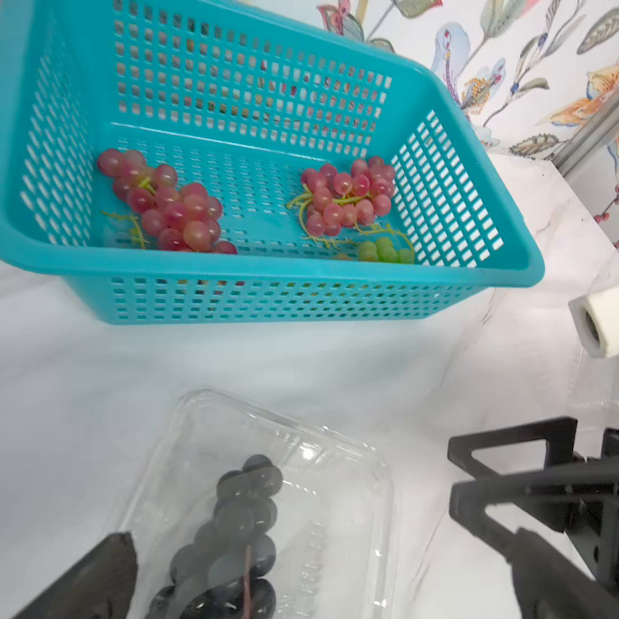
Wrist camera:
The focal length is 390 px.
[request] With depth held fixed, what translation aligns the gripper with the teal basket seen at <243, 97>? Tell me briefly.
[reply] Just 74 mm left and 112 mm up.
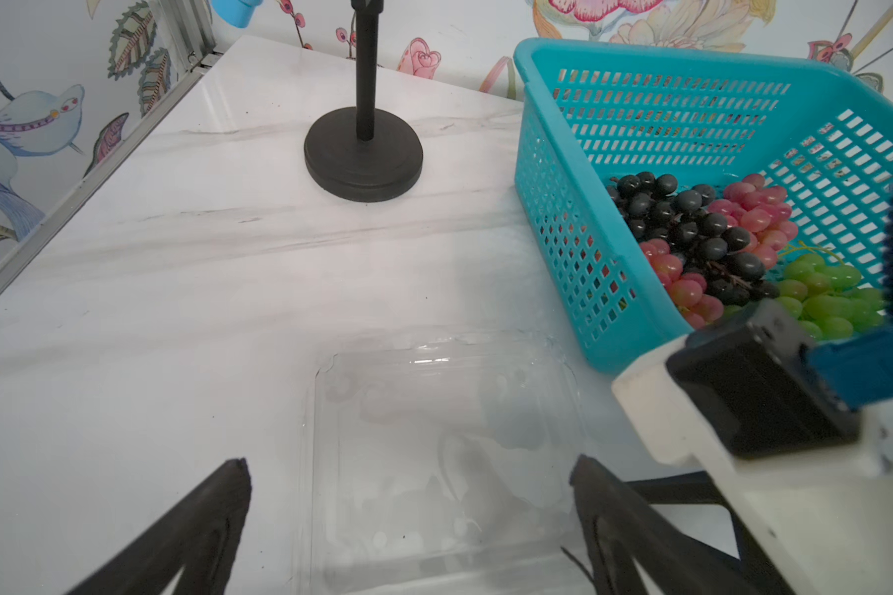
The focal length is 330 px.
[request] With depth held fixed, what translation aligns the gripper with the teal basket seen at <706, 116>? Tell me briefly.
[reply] Just 287 mm right and 83 mm up.
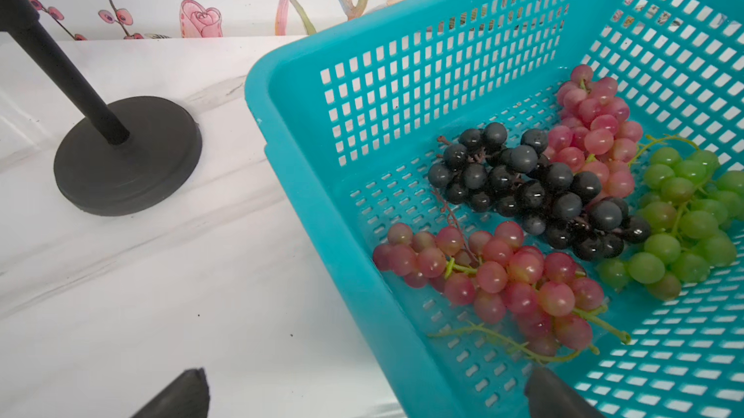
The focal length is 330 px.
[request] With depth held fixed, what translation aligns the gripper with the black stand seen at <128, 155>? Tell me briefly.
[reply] Just 191 mm left and 0 mm up.
